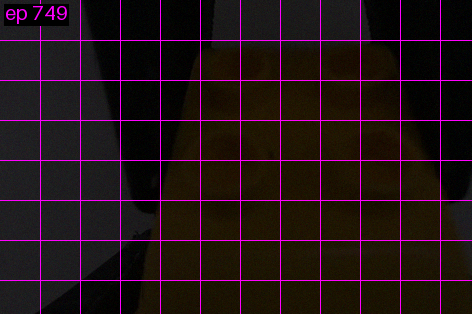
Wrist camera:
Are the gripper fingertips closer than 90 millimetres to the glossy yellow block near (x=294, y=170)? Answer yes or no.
yes
